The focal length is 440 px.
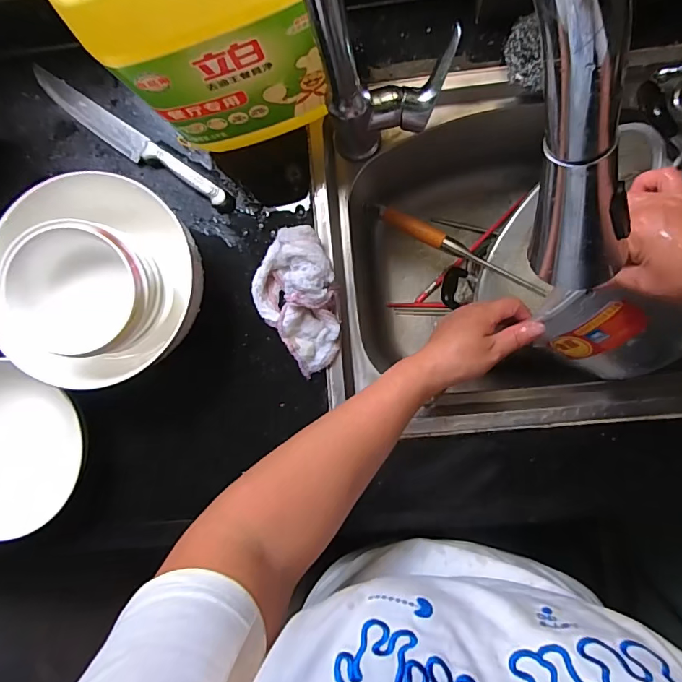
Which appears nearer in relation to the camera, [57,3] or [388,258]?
[57,3]

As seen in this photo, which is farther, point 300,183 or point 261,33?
point 300,183

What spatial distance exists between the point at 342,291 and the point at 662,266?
0.999 feet

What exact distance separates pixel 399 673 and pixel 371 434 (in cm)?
16.8

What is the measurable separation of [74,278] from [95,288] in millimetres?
25

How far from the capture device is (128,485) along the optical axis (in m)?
0.51

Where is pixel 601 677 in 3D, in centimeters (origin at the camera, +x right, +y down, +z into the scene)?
(12.6, 16.1, 21.3)

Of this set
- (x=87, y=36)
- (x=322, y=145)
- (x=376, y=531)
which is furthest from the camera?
(x=376, y=531)

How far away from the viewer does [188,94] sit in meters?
0.37

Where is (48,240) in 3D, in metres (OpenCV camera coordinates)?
(-0.250, -0.089, 0.394)

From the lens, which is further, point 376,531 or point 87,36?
point 376,531

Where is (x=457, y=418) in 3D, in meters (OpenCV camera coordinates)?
(0.126, 0.082, 0.464)

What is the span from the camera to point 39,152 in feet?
1.70

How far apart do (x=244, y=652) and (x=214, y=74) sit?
39.0 centimetres

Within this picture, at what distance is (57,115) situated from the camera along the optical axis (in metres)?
0.52

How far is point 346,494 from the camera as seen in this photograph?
356 mm

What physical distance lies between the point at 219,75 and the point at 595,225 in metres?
0.31

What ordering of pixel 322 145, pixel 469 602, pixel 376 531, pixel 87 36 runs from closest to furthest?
pixel 469 602 → pixel 87 36 → pixel 322 145 → pixel 376 531

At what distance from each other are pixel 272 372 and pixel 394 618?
289 mm

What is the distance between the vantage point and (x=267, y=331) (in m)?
0.49

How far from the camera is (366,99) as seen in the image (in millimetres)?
390

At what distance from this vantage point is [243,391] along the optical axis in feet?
1.60

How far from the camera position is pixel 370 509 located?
592 mm
